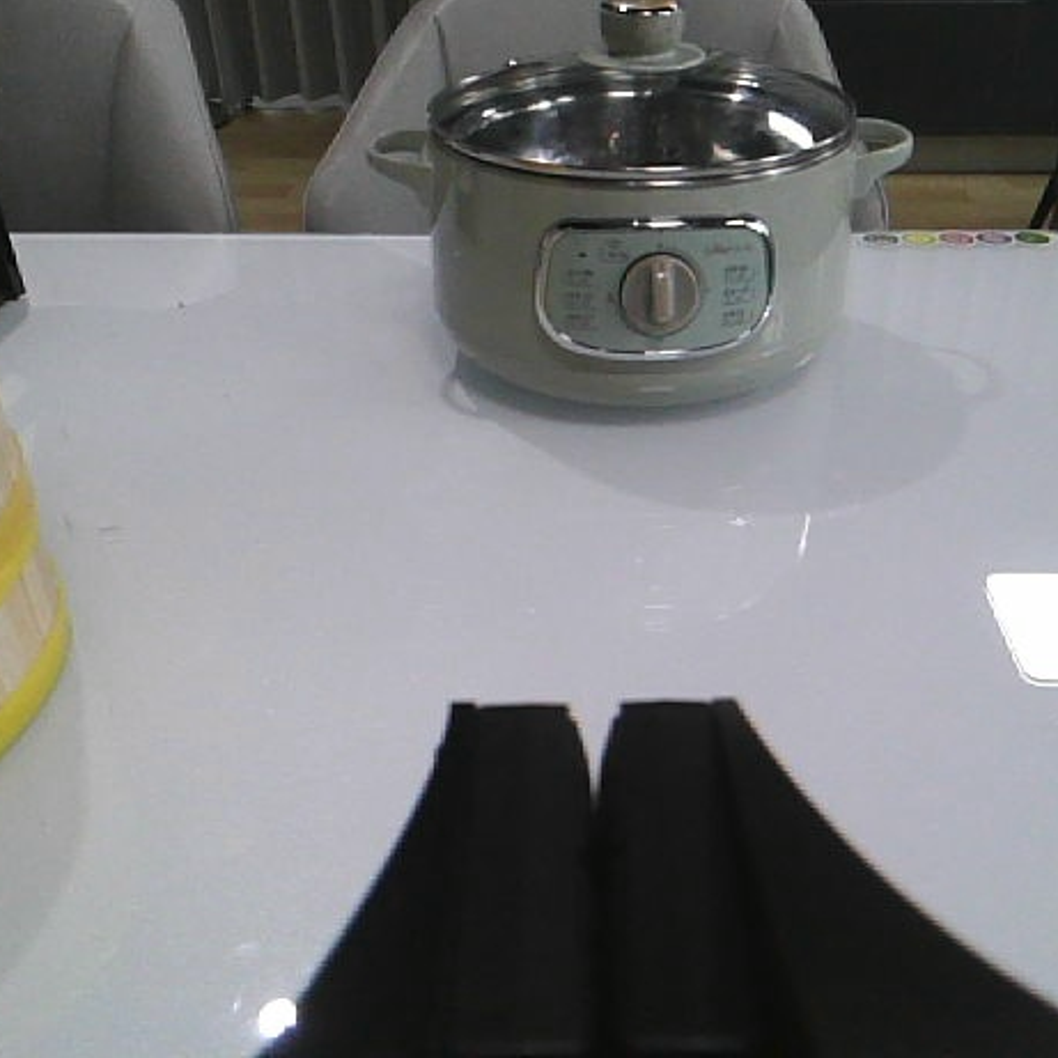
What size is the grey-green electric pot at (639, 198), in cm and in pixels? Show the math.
Actual span ≈ 25.9 cm
Edge pixels: (429, 106), (838, 319)
Span in pixels = sqrt((838 - 429)^2 + (319 - 106)^2) = 461 px
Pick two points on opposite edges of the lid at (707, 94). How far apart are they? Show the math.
Actual span ≈ 21.6 cm
Edge pixels: (478, 77), (851, 106)
Span in pixels = sqrt((851 - 478)^2 + (106 - 77)^2) = 374 px
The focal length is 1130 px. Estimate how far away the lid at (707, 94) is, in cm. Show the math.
Depth = focal length * actual span / span in pixels = 1130 * 21.6 / 374 = 65.3 cm
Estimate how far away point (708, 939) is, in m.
0.08
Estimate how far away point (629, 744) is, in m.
0.11
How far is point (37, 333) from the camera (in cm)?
72.7
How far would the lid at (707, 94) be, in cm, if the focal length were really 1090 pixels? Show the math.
Depth = focal length * actual span / span in pixels = 1090 * 21.6 / 374 = 63.0 cm
